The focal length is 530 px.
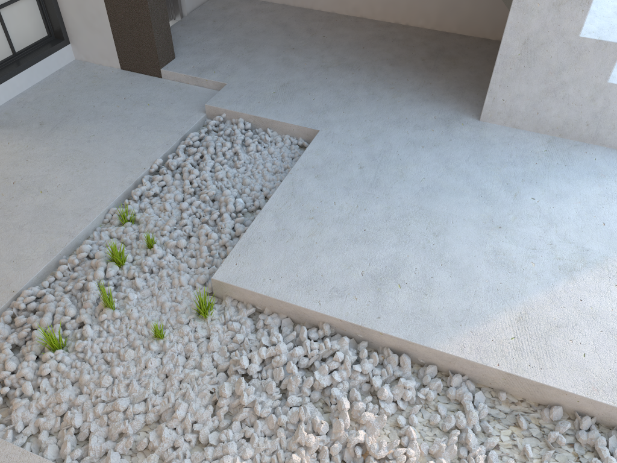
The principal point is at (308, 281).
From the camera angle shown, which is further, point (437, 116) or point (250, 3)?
point (250, 3)

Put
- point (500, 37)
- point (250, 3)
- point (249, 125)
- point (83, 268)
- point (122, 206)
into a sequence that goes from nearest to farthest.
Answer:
point (83, 268)
point (122, 206)
point (249, 125)
point (500, 37)
point (250, 3)

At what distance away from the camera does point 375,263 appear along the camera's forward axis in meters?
2.18

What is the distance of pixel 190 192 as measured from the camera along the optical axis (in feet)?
8.47

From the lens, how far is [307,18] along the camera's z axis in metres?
3.93

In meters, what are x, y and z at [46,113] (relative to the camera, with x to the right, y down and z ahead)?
(-1.51, -0.97, 3.06)

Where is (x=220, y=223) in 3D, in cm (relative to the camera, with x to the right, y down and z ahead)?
(-40, -27, 243)

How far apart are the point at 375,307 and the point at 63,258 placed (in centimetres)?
136

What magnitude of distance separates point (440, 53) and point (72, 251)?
266 centimetres

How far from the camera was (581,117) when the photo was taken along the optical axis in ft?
9.02

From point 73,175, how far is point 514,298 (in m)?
2.14

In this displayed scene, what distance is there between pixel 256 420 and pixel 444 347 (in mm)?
706

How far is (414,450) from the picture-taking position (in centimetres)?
171

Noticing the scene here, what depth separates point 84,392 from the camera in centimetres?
184

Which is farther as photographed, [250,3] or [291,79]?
[250,3]

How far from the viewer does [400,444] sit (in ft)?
5.77

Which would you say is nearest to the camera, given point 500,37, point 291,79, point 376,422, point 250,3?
point 376,422

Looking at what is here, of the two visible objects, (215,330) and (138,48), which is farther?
(138,48)

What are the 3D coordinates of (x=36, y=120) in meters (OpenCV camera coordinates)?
(-1.54, -0.91, 3.01)

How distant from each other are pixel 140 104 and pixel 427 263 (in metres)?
2.02

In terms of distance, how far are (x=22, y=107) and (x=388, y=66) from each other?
2.23 metres

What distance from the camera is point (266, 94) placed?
10.3ft

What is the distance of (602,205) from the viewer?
2.46m
